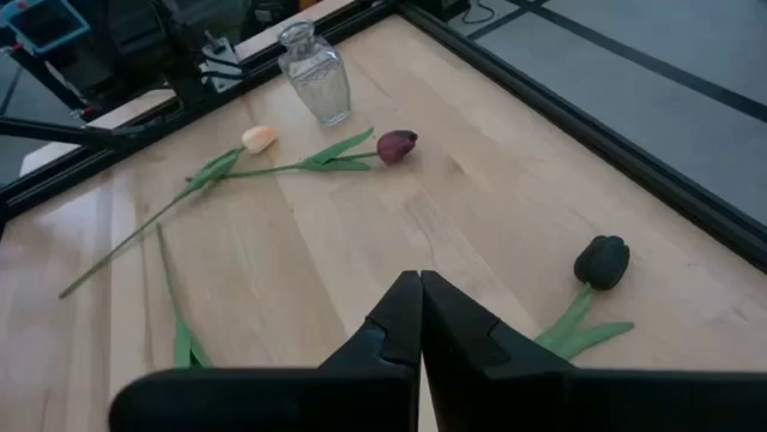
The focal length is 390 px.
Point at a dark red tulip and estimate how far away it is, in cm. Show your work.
Pixel: (396, 145)
Edges: (381, 158), (408, 131)
Size in the image = √((408 − 381)² + (158 − 131)²) = 38 px
True size ≈ 4.3 cm
Distance from the camera = focal length × true size ÷ size in the image = 390 × 4.3 ÷ 38 = 44.1 cm
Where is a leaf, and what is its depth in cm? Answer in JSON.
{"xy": [603, 331], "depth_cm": 28.8}
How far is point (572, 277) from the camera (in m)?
0.32
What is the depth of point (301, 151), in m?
0.52
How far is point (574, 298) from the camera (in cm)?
31.1
